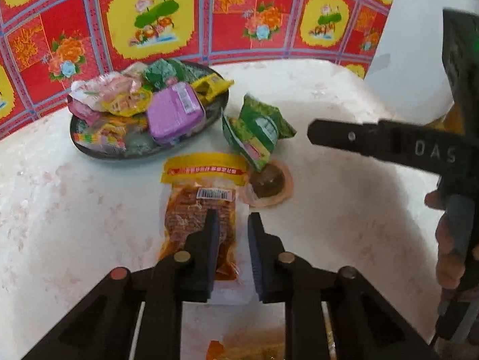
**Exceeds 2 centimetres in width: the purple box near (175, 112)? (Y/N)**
Y

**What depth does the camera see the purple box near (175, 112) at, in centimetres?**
About 15.9 centimetres from the camera.

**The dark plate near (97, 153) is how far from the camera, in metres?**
Somewhere near 0.146 metres.

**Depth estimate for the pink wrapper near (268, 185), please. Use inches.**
It's about 5.9 inches away.

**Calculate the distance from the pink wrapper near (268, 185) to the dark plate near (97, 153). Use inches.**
Close to 5.5 inches.

